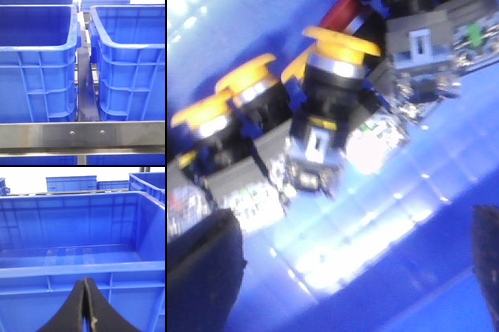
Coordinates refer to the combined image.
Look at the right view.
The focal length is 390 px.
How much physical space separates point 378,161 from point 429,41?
0.244 ft

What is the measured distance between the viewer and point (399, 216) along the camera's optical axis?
26.1 centimetres

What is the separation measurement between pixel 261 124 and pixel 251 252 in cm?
10.8

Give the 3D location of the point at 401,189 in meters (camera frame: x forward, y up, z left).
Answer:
(0.257, -0.015, -0.045)

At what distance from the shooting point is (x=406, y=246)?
10.39 inches

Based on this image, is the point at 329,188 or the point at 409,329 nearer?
the point at 329,188

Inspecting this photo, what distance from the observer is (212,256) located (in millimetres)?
97

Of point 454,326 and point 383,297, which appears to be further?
point 383,297

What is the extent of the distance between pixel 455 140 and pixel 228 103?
0.448 ft

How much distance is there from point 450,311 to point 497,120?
12.1 centimetres

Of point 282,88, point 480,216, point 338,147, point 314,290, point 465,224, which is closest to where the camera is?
point 480,216

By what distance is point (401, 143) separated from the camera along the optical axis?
0.704 feet

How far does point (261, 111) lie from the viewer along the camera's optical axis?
0.218 m

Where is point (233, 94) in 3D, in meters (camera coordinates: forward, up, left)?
(0.218, 0.039, 0.054)

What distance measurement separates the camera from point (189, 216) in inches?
9.04

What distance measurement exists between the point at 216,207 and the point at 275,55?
9.5 centimetres

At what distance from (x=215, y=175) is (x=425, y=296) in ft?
0.509

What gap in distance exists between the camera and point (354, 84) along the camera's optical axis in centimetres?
18.3

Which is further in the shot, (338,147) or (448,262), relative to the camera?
(448,262)

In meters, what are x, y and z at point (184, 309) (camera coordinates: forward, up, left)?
(0.084, -0.029, 0.030)

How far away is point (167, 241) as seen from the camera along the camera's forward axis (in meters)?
0.232

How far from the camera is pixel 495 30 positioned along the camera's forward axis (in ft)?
0.637

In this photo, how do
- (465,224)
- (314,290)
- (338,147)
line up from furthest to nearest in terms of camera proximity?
(314,290) → (465,224) → (338,147)
